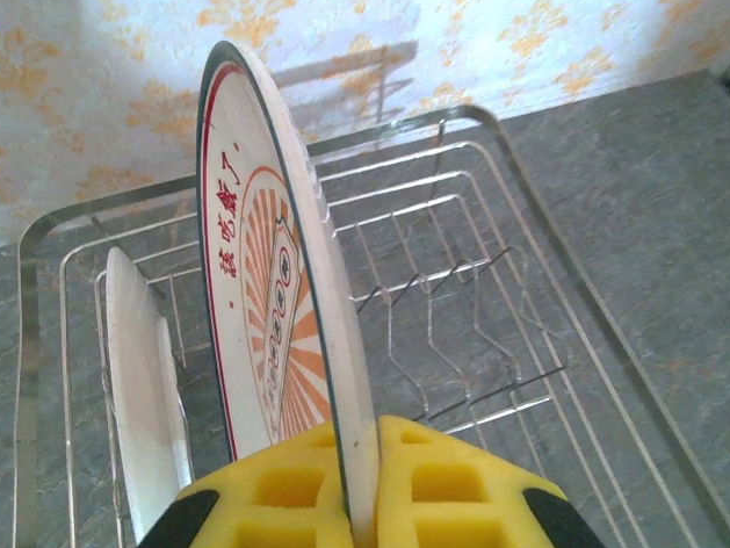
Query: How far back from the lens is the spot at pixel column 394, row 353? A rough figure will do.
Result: 35 centimeters.
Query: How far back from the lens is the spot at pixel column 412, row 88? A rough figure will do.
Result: 37 centimeters.
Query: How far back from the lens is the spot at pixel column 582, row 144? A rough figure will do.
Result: 43 centimeters.
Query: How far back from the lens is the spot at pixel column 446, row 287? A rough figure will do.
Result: 37 centimeters.
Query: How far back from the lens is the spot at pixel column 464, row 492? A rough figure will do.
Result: 7 centimeters.
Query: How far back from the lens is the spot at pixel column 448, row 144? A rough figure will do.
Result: 43 centimeters.
